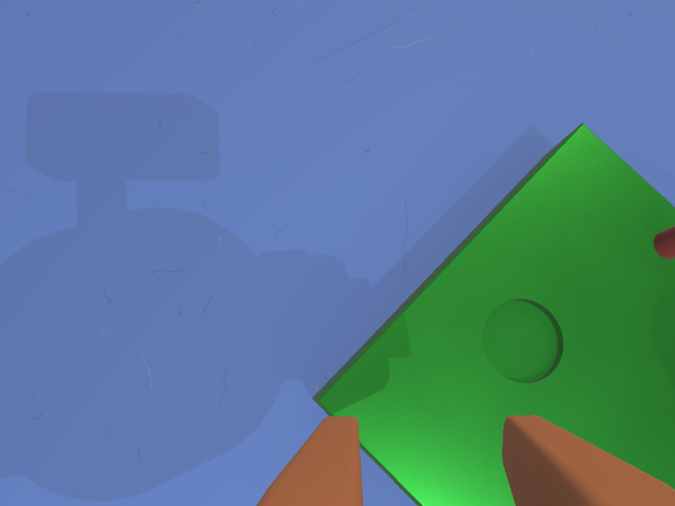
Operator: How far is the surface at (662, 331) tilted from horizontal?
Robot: about 0 degrees
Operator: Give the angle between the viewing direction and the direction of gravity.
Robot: about 14 degrees
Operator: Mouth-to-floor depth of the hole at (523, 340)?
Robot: about 4 mm
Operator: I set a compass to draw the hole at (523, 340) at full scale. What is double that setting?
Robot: about 25 mm
